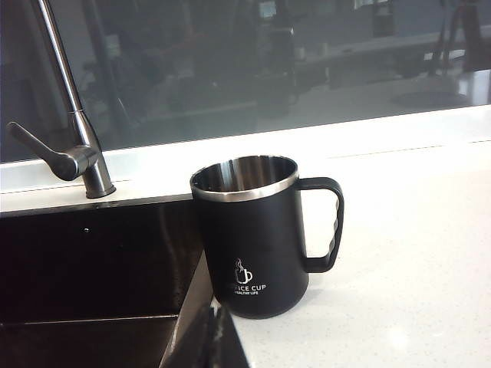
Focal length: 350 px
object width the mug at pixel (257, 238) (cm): 10.8
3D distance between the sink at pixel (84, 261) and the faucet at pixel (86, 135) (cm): 20.0
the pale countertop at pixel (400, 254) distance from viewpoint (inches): 12.8
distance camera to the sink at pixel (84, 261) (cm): 54.9
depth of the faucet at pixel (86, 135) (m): 0.562
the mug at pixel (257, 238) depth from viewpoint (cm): 24.3
